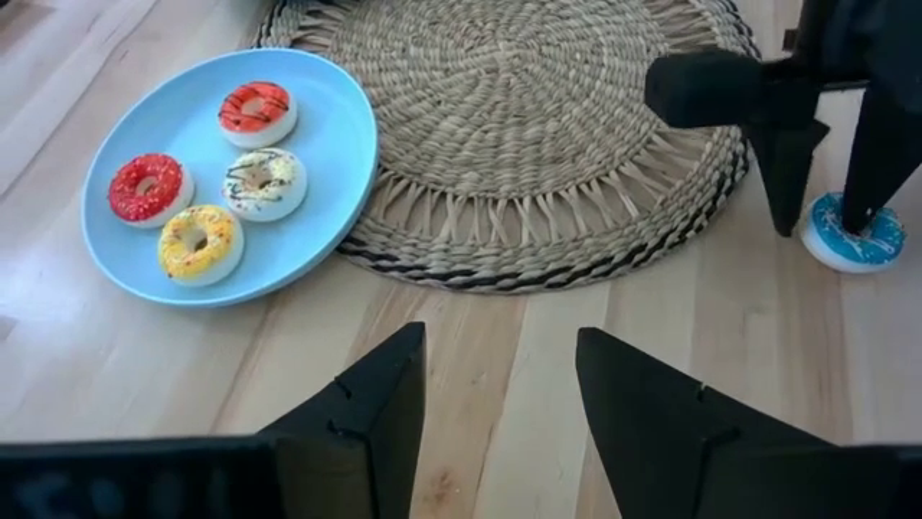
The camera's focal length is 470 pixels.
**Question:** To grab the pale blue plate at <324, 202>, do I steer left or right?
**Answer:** left

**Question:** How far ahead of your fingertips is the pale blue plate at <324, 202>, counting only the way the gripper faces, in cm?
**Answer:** 18.2

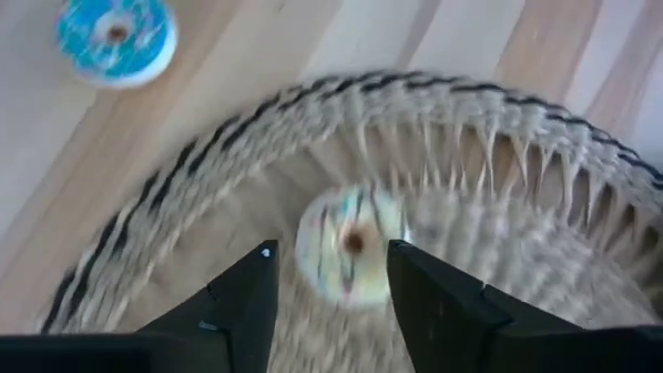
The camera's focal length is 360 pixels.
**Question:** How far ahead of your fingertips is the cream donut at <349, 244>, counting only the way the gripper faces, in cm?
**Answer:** 3.3

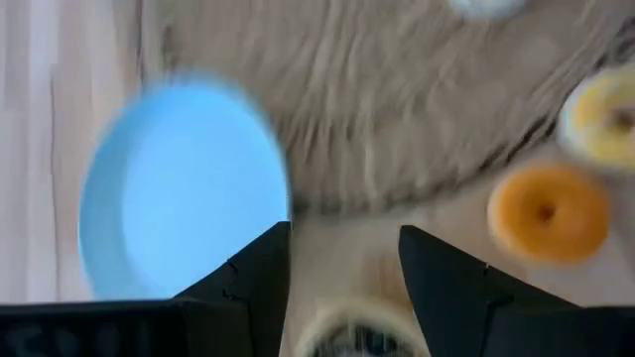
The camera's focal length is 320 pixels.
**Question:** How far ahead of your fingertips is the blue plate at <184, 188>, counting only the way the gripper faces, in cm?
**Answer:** 12.7

